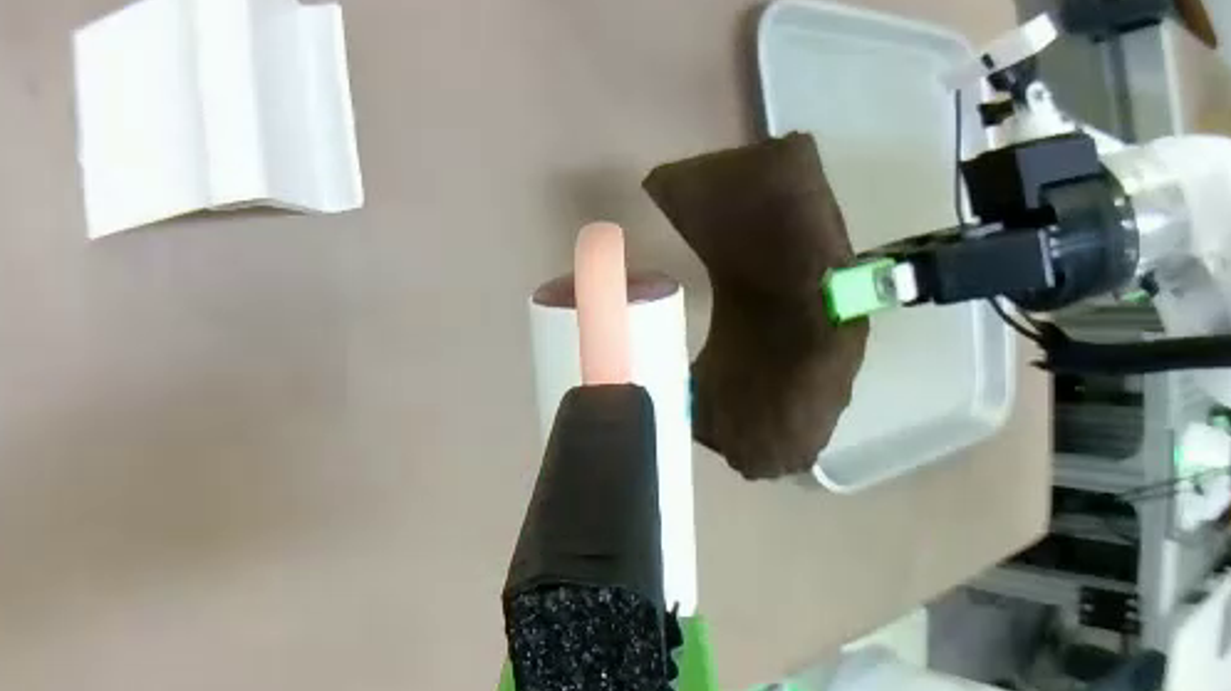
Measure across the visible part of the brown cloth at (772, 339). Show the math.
Physical size ≈ 15.3 cm
Opposite edges: (734, 151), (799, 471)
Size in pixels = √((799 − 734)² + (471 − 151)²) = 327 px
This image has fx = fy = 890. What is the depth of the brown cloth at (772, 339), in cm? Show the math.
Depth = focal length × physical size / size in pixels = 890 × 15.3 / 327 = 41.6 cm
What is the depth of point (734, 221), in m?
0.405
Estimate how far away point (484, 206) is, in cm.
48.8
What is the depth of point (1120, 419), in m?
1.905
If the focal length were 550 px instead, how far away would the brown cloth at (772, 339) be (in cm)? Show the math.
Depth = focal length × physical size / size in pixels = 550 × 15.3 / 327 = 25.7 cm
